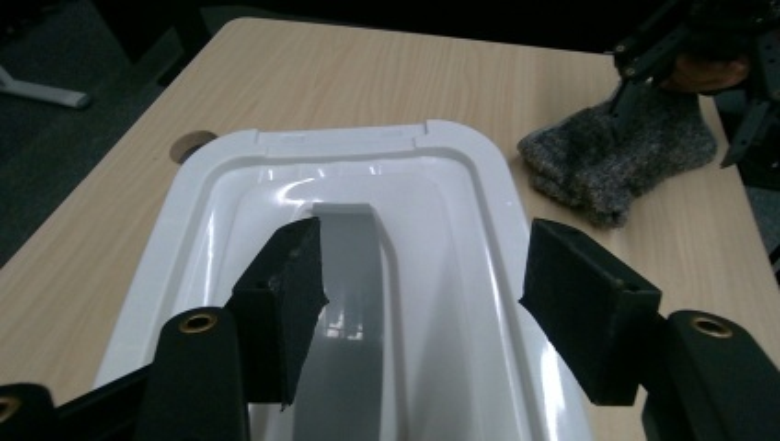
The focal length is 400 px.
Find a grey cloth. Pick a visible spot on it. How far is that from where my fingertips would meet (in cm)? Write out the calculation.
Where the fingertips would meet: pixel (424, 247), depth ~ 11.4 cm
Grey cloth: pixel (595, 169), depth ~ 30.7 cm
Forward = object depth - fingertip depth = 30.7 - 11.4 = 19.3 cm
Right of the fingertips ~ 14.8 cm
Down from the fingertips ~ -4.7 cm
Straight-line distance = sqrt(forward**2 + right**2 + down**2) = sqrt(19.3**2 + 14.8**2 + (-4.7)**2) = 24.8 cm
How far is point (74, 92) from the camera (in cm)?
151.7
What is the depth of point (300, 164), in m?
0.21
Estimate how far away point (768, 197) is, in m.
1.17
